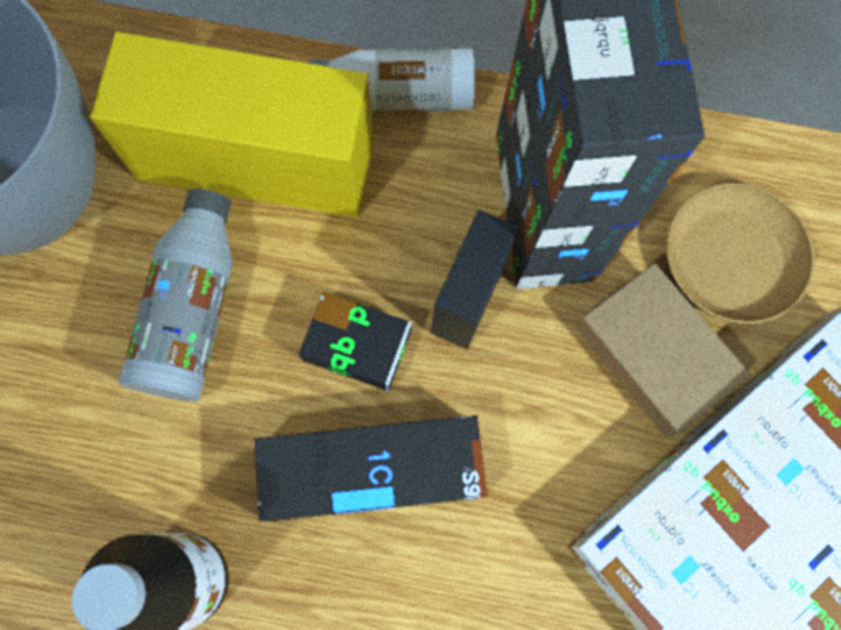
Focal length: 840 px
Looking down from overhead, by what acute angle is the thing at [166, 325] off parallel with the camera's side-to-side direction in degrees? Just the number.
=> 80
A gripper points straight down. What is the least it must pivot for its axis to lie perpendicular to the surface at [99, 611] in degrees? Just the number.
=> 0
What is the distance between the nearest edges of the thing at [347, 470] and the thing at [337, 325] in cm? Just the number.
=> 2.6
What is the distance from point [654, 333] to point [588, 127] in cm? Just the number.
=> 21.9
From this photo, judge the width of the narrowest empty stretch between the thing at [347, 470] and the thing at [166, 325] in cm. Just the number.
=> 4.7
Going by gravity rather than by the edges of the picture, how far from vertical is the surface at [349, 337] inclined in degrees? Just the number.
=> 90
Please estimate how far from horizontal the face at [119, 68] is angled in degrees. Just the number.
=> 0
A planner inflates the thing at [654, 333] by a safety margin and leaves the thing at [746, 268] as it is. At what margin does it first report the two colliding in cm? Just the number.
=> 0.6
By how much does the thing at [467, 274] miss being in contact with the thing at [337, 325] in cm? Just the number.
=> 1.3
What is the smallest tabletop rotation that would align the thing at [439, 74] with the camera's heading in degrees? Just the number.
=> 85
